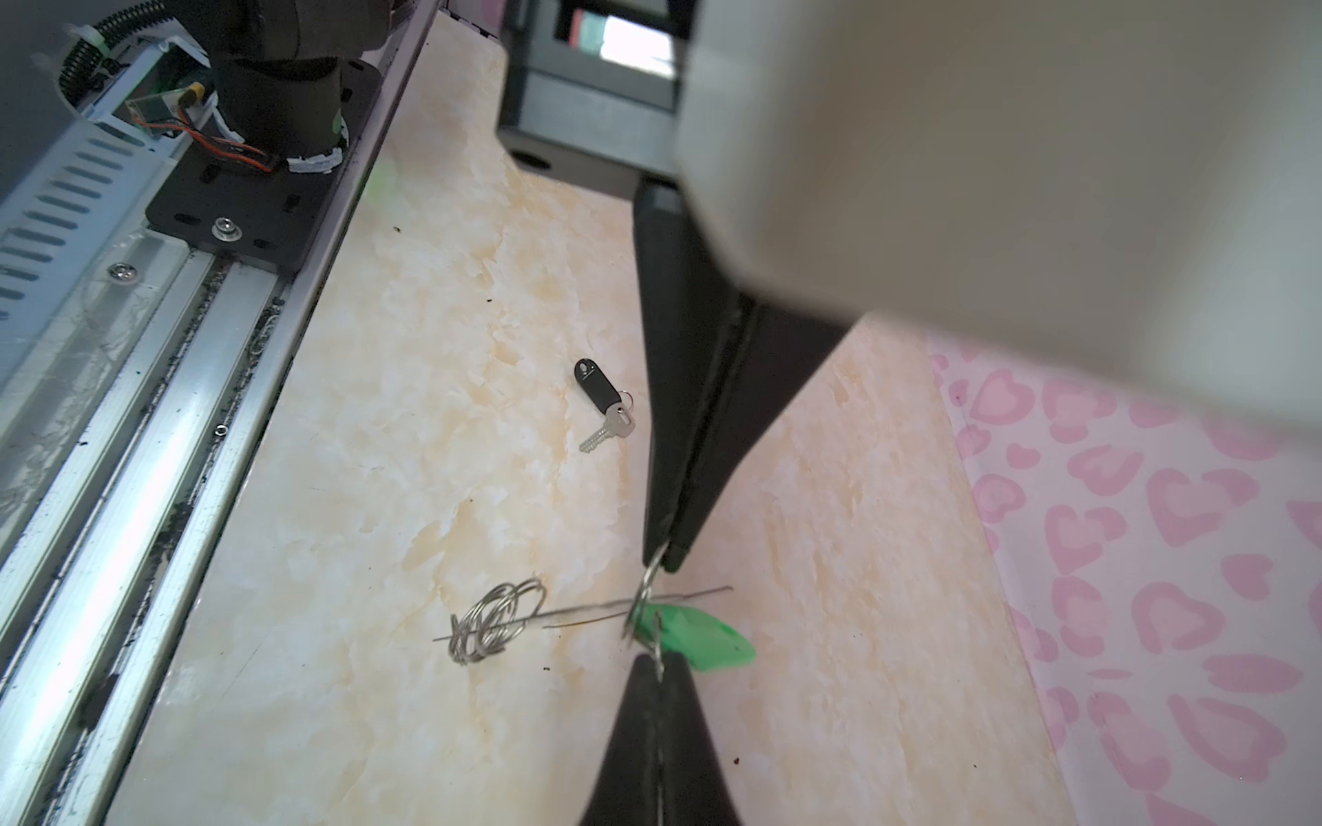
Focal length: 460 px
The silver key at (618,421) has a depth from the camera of 0.362 m.
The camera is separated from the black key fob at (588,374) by 0.357 m.
